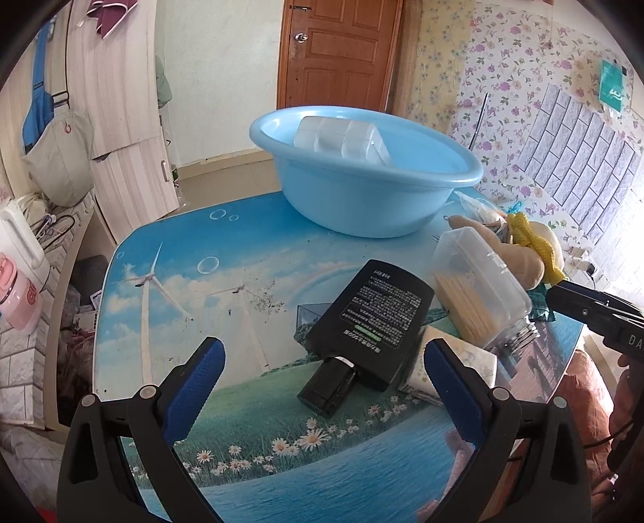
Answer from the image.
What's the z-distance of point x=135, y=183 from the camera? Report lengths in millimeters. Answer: 716mm
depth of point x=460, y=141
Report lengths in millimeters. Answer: 1278mm
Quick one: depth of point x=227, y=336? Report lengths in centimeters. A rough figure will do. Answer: 16cm
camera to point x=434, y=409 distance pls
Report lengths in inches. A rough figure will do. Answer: 5in
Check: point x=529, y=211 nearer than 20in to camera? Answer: no
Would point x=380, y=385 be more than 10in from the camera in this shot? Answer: no
